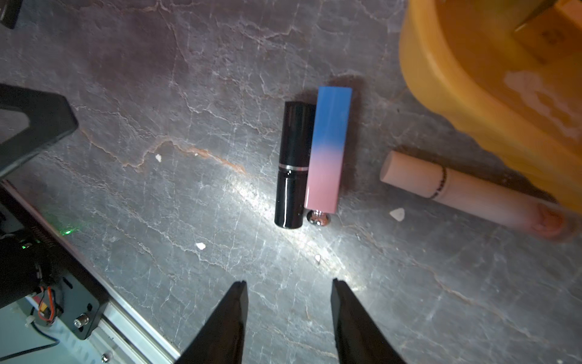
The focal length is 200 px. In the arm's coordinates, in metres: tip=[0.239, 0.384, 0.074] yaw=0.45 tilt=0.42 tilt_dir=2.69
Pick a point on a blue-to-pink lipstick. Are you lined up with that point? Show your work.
Blue-to-pink lipstick: at (327, 149)
Going straight down, the gripper lands at: (309, 238)
Gap right in the picture ≈ 0.013 m
Gap up in the picture ≈ 0.062 m
Picture right, in the arm's axes = (cos(yaw), sin(yaw)) = (cos(0.45), sin(0.45)) = (0.900, 0.435)
Picture up, in the arm's axes = (-sin(yaw), cos(yaw)) = (-0.435, 0.900)
Move = gap right * picture right + gap up * picture up = 0.013 * (0.900, 0.435) + 0.062 * (-0.435, 0.900) = (-0.015, 0.061) m
Target = tip + move = (0.239, 0.384) + (-0.015, 0.061) = (0.224, 0.445) m
Length of the move = sqrt((-0.015)^2 + 0.061^2) = 0.063 m
Lined up (within 0.02 m)? 0.063 >= 0.02, so no
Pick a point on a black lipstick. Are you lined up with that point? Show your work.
Black lipstick: at (291, 163)
Going straight down, the gripper lands at: (309, 238)
Gap right in the picture ≈ -0.009 m
Gap up in the picture ≈ 0.054 m
Picture right, in the arm's axes = (cos(yaw), sin(yaw)) = (cos(0.45), sin(0.45)) = (0.900, 0.435)
Picture up, in the arm's axes = (-sin(yaw), cos(yaw)) = (-0.435, 0.900)
Move = gap right * picture right + gap up * picture up = -0.009 * (0.900, 0.435) + 0.054 * (-0.435, 0.900) = (-0.032, 0.045) m
Target = tip + move = (0.239, 0.384) + (-0.032, 0.045) = (0.207, 0.429) m
Length of the move = sqrt((-0.032)^2 + 0.045^2) = 0.055 m
Lined up (within 0.02 m)? 0.055 >= 0.02, so no
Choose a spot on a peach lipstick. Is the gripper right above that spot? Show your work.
Peach lipstick: at (456, 188)
Going straight down, the gripper lands at: (309, 238)
Gap right in the picture ≈ 0.081 m
Gap up in the picture ≈ 0.043 m
Picture right, in the arm's axes = (cos(yaw), sin(yaw)) = (cos(0.45), sin(0.45)) = (0.900, 0.435)
Picture up, in the arm's axes = (-sin(yaw), cos(yaw)) = (-0.435, 0.900)
Move = gap right * picture right + gap up * picture up = 0.081 * (0.900, 0.435) + 0.043 * (-0.435, 0.900) = (0.054, 0.074) m
Target = tip + move = (0.239, 0.384) + (0.054, 0.074) = (0.293, 0.458) m
Length of the move = sqrt(0.054^2 + 0.074^2) = 0.092 m
Lined up (within 0.02 m)? 0.092 >= 0.02, so no
